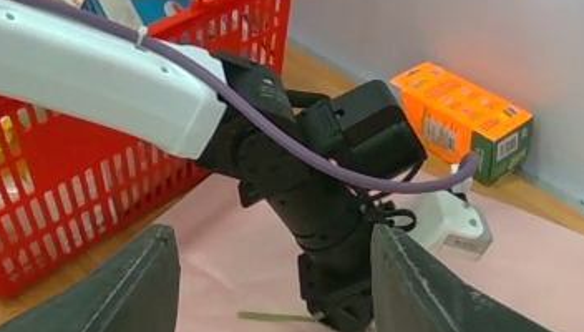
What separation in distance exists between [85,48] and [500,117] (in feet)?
1.742

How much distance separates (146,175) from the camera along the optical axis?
0.744 metres

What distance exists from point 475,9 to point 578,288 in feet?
1.082

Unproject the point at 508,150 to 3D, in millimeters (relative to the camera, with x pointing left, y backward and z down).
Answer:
(-242, -800, -18)

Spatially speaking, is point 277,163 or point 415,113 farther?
point 415,113

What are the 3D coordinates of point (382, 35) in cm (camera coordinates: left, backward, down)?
(-12.1, -95.2, -17.4)

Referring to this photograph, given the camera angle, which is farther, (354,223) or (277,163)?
(354,223)

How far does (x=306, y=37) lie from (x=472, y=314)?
1008 mm

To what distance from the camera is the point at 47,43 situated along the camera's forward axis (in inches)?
15.74

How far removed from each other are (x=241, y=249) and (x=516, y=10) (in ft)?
1.290

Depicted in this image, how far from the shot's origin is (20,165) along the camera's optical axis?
0.609 meters

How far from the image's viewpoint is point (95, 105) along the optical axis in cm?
42.9

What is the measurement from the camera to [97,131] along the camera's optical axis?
0.655 m

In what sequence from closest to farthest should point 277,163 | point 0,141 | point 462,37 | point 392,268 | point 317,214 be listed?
1. point 392,268
2. point 277,163
3. point 317,214
4. point 0,141
5. point 462,37

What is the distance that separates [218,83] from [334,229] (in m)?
0.152

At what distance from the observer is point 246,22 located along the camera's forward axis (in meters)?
0.733

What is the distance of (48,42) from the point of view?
399mm

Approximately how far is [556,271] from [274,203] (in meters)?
0.349

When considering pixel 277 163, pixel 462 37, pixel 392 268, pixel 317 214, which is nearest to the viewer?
pixel 392 268

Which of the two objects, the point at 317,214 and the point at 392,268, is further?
the point at 317,214

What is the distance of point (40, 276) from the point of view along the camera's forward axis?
0.702 meters

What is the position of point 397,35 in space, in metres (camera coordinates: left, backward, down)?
(-0.137, -0.930, -0.170)

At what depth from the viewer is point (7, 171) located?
0.603 meters
